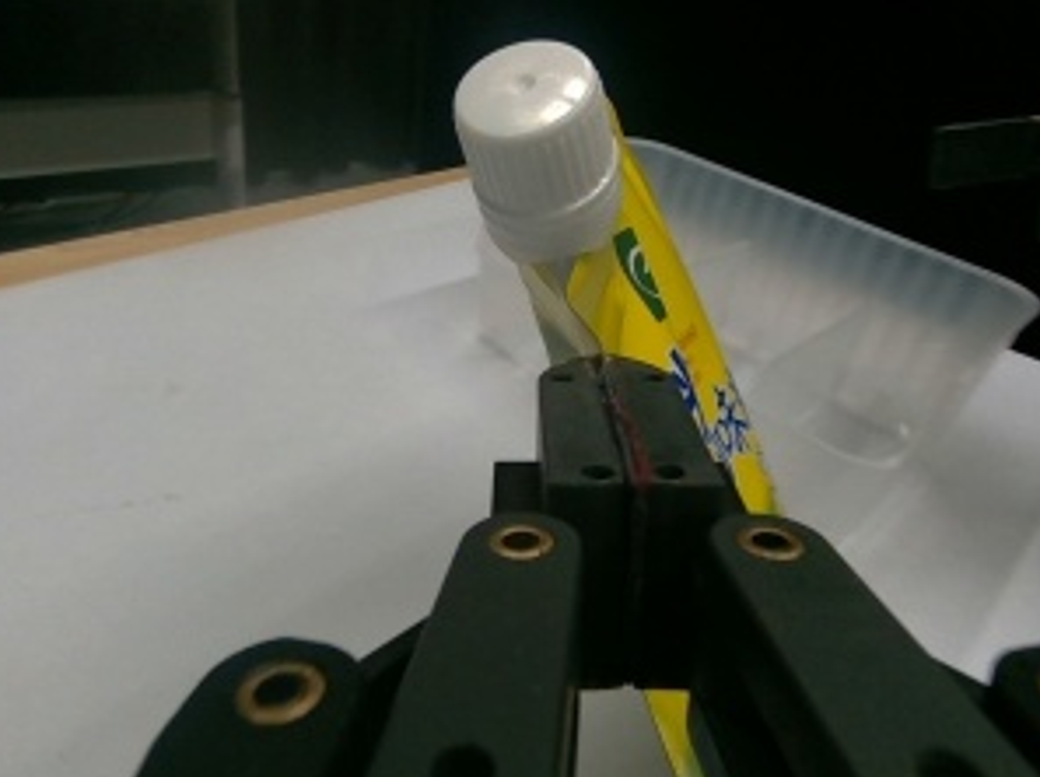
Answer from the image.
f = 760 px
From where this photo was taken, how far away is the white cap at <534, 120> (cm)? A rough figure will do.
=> Around 11cm
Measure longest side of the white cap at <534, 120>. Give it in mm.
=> Around 34mm
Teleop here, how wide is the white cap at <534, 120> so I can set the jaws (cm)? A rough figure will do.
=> Around 2cm
